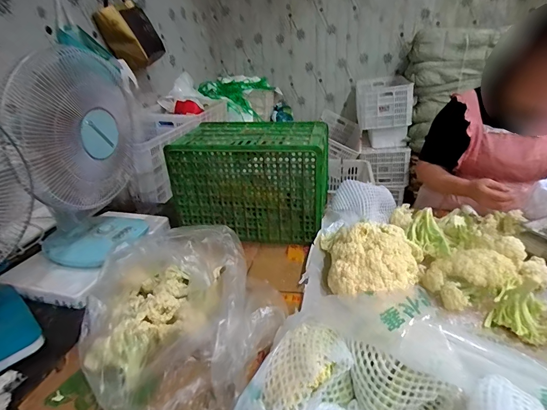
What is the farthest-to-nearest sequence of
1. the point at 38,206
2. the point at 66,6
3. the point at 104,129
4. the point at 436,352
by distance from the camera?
the point at 66,6, the point at 38,206, the point at 104,129, the point at 436,352

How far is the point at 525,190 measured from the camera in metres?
1.114

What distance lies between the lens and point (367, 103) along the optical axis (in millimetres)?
2676

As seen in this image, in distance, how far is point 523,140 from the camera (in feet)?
3.449

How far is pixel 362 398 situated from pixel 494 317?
17.09 inches

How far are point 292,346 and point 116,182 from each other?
781 millimetres

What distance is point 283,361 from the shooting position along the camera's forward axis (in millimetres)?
530

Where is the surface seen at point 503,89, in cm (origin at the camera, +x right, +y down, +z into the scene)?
(74.2, -37.3, 104.2)

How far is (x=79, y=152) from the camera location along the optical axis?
833mm

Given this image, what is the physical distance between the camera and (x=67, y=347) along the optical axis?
743 mm

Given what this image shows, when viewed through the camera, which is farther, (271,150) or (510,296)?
(271,150)

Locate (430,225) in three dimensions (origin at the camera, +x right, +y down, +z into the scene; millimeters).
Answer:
(463, 62, 955)

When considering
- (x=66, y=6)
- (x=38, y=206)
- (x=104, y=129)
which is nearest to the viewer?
(x=104, y=129)

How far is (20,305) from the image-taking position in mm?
831

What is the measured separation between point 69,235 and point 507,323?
4.069 feet

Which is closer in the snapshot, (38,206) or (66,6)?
(38,206)

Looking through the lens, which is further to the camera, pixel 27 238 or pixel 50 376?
pixel 27 238

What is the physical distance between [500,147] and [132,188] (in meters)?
1.444

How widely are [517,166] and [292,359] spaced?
3.272 ft

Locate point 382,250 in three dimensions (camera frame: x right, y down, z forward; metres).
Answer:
(0.258, 0.107, 0.765)

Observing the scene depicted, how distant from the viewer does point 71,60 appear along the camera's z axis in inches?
31.28

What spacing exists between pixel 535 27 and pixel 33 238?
1840 mm

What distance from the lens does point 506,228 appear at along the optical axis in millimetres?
1065
